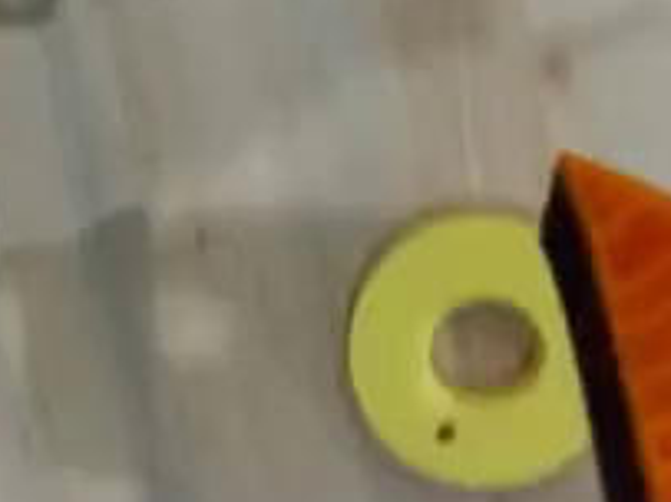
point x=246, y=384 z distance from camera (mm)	406
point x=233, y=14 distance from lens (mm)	395
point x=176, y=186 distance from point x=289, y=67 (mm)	54
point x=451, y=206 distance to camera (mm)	407
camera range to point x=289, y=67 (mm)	398
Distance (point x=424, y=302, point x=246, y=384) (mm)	66
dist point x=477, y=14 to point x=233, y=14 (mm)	81
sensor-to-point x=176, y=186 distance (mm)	398
